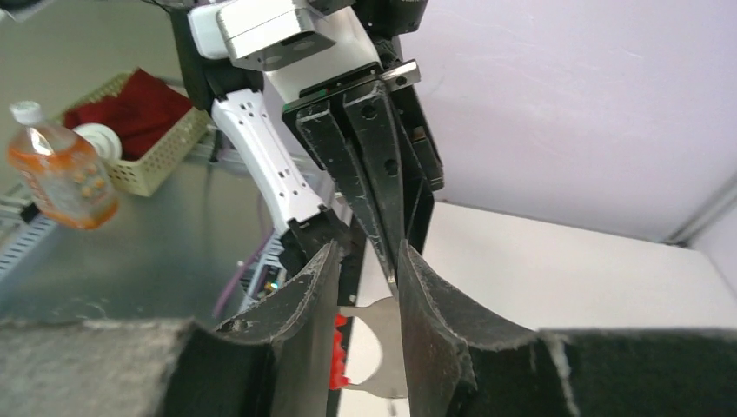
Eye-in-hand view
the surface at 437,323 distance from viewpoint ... 0.075m
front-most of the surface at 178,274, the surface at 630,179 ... the surface at 178,274
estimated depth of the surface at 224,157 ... 0.769m
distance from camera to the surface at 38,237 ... 0.578m
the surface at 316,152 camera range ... 0.207m
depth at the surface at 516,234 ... 0.738m
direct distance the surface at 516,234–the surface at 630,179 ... 0.261m
